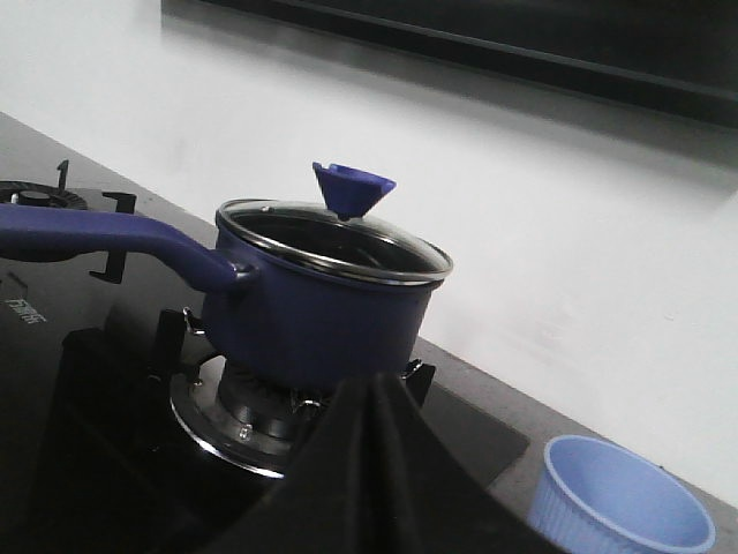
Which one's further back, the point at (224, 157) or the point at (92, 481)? point at (224, 157)
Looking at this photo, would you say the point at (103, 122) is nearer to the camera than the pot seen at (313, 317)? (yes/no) No
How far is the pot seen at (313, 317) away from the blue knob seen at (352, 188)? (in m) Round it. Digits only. 0.09
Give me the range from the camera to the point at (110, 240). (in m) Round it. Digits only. 0.27
